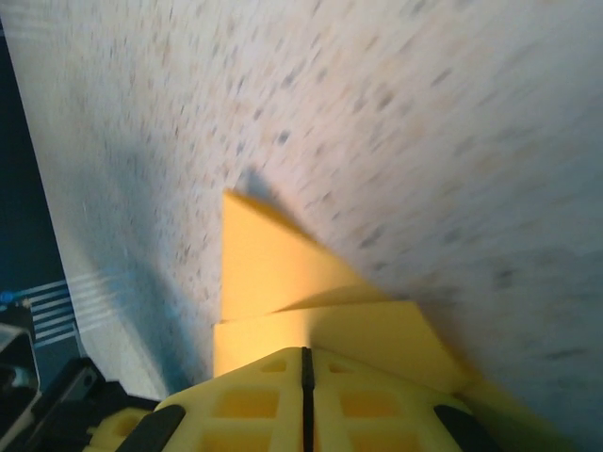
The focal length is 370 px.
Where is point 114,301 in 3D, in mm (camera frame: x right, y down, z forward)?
(-162, 62, 316)

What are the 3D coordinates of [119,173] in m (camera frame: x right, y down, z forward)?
(-0.107, -0.033, 0.213)

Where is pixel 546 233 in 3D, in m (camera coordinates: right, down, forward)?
(0.033, 0.000, 0.050)

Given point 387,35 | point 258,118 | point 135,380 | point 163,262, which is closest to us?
point 387,35

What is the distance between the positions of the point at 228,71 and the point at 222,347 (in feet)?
0.32

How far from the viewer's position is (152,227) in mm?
186

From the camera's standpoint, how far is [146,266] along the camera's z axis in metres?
0.21

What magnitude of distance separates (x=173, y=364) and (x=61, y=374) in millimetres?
58

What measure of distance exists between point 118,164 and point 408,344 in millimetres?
197

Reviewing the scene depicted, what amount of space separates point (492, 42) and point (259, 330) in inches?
3.71

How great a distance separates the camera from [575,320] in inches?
1.95

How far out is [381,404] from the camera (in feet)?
0.23

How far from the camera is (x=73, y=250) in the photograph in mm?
459

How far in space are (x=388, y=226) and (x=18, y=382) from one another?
0.547ft

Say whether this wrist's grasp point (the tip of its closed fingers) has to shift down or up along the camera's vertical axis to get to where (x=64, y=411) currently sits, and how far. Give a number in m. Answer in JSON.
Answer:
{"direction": "down", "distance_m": 0.051}

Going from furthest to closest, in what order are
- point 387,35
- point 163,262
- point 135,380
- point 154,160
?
1. point 135,380
2. point 163,262
3. point 154,160
4. point 387,35

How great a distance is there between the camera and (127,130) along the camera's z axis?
0.18m

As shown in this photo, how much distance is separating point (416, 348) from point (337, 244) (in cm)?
2.7

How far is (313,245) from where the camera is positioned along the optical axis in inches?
3.45

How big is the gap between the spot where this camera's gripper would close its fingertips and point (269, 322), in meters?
0.02

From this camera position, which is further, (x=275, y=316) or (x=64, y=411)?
(x=64, y=411)

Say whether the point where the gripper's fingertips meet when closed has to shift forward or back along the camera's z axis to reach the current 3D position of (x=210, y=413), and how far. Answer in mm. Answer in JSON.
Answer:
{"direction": "back", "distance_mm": 32}

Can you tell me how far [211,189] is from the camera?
125 millimetres

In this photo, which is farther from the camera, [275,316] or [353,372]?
[275,316]

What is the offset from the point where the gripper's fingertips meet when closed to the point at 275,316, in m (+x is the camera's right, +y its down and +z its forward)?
(-0.009, -0.010, 0.011)

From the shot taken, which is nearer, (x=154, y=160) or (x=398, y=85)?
(x=398, y=85)

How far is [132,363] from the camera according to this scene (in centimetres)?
31.6
